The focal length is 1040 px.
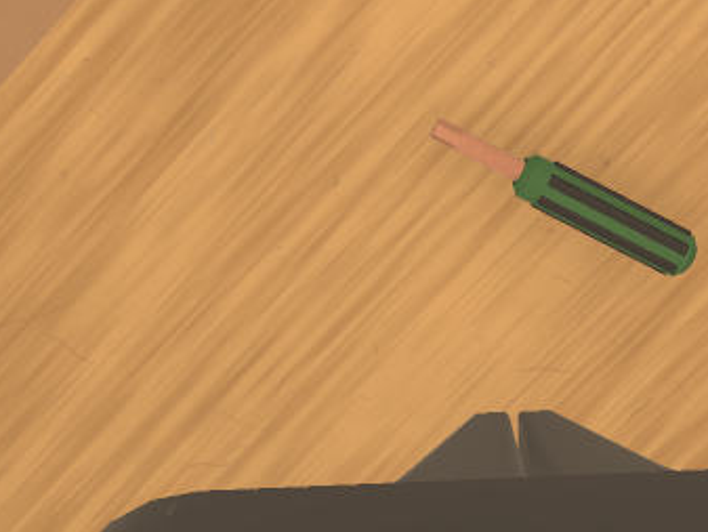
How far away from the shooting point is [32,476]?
1.442 feet

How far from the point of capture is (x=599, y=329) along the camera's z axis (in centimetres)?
41.0

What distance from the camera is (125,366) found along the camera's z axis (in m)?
0.426

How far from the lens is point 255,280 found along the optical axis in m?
0.414

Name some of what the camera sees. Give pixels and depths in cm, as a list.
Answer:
- screwdriver [582, 202]: 37.9 cm

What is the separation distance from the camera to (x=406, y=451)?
0.428 metres

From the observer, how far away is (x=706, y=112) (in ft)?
1.266
